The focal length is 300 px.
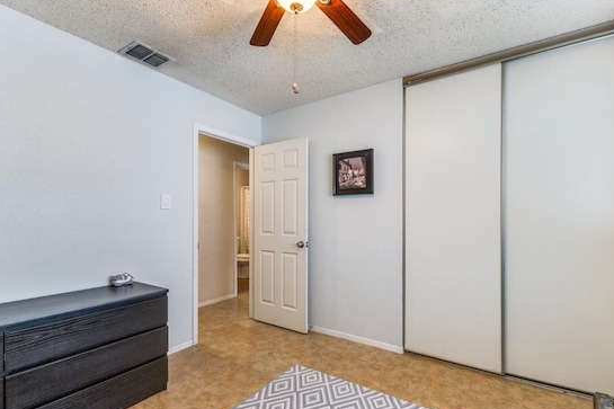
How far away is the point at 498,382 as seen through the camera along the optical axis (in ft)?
6.91

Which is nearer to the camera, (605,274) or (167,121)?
(605,274)

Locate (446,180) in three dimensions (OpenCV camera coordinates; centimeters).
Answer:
(119, -20, 246)

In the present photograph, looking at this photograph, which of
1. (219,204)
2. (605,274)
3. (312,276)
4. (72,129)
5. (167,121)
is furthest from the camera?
(219,204)

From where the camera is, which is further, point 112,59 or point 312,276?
point 312,276

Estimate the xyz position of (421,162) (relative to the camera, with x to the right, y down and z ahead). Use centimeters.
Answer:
(103, -37, 259)

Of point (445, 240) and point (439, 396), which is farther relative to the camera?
point (445, 240)

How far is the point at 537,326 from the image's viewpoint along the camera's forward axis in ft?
6.76

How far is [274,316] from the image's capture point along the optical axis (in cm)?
334

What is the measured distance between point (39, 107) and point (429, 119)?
9.41 ft

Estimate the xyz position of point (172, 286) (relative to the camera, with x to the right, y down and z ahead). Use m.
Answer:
(-1.21, 0.76, 2.74)

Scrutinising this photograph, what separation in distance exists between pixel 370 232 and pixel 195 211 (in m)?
1.73

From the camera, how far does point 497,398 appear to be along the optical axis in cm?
191

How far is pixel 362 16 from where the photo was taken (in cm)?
192

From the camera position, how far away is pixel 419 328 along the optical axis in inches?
100

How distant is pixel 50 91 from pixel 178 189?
1.09m

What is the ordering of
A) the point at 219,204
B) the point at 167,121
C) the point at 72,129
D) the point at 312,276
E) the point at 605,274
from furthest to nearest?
the point at 219,204 > the point at 312,276 > the point at 167,121 > the point at 72,129 > the point at 605,274

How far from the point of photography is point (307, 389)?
2.07m

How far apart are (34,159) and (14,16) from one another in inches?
34.7

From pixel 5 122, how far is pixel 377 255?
2.85m

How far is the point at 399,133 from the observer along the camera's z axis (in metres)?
2.73

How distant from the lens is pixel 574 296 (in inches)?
76.5

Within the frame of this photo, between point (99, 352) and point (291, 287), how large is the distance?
1763mm
